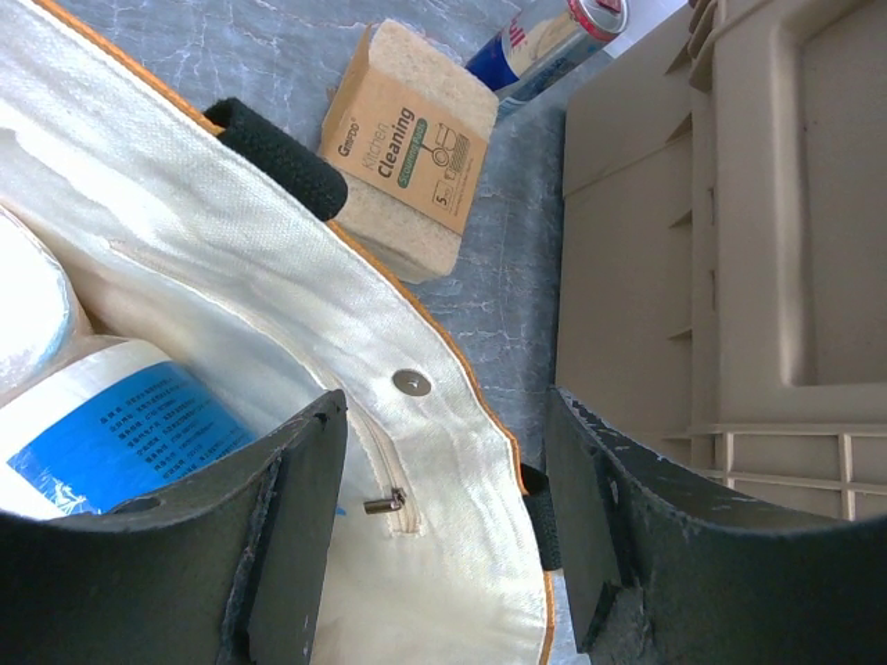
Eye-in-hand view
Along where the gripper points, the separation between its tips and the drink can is 293 millimeters.
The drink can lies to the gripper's right.
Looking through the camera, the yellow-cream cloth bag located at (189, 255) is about 142 millimeters away.
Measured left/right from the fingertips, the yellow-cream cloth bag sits 67 millimeters to the left.
